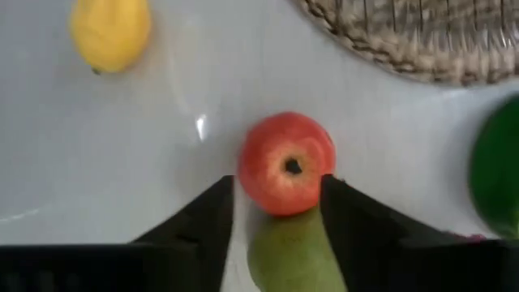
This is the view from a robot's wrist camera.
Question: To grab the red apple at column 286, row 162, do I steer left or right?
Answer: Right.

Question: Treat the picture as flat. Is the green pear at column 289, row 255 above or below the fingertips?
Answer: In the picture, the green pear at column 289, row 255 is below the fingertips.

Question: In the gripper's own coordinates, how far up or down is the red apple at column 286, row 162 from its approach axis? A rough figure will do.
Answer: It's 2 centimetres down in the gripper's frame.

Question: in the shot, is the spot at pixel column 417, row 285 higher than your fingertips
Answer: No.

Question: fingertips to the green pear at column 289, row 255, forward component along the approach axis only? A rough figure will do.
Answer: Roughly 4 centimetres.

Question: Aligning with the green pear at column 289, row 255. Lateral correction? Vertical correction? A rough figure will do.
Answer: Right by 1 centimetre and down by 7 centimetres.

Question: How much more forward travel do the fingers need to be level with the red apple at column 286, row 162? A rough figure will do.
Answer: Roughly 7 centimetres.

